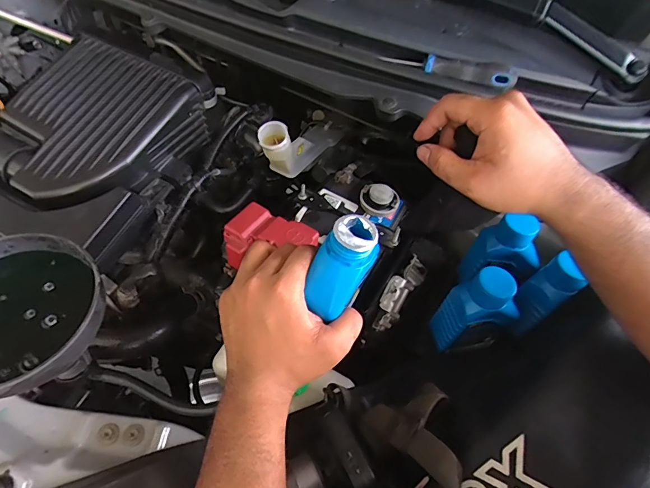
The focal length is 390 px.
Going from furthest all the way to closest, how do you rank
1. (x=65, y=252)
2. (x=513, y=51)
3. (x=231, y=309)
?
(x=513, y=51) > (x=65, y=252) > (x=231, y=309)

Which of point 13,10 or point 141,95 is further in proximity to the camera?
point 13,10

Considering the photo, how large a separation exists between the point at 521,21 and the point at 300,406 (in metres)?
0.498

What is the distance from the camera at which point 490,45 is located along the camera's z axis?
1.501ft

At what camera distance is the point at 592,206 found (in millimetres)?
297

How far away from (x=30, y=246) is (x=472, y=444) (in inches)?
16.43

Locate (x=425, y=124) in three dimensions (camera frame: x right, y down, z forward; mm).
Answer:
(87, -103, 342)

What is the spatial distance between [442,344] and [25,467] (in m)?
0.424

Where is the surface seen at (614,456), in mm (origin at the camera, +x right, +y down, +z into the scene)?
(228, 167, 310)

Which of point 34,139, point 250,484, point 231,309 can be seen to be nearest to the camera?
point 250,484

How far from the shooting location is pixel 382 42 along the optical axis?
0.451 m

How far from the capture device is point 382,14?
0.461 m

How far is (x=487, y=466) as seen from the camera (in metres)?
0.316

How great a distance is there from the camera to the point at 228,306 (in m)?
0.324

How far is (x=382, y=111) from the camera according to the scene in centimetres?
46.5

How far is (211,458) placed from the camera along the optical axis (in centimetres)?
28.7

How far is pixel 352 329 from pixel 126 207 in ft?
1.144

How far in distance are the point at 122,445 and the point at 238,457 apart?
18.0 centimetres

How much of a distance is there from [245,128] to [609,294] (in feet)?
1.759

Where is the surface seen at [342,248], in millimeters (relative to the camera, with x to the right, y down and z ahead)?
(13, 4, 295)

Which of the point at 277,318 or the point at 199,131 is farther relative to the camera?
the point at 199,131

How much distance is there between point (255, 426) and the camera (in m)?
0.287

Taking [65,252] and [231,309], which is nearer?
[231,309]
